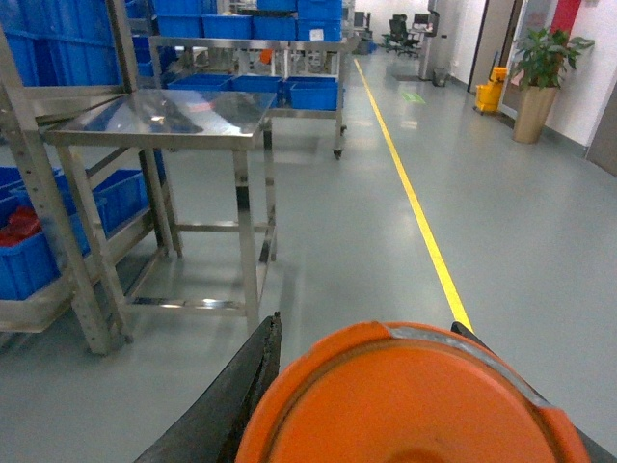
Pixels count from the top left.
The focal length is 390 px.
Query: The orange cap located at (415, 406) is how far from the camera, in centimetres?
Result: around 6.7 centimeters
Query: How far does the camera sit from the spot at pixel (57, 32), in centimetres?
Result: around 116.8 centimeters
Query: Depth estimate for the spot at pixel (268, 396), please. In centimetres, please.
Result: around 7.2 centimeters
Query: From where this photo was taken, how far away is the spot at pixel (301, 389), in centimetres?
Result: around 7.3 centimeters
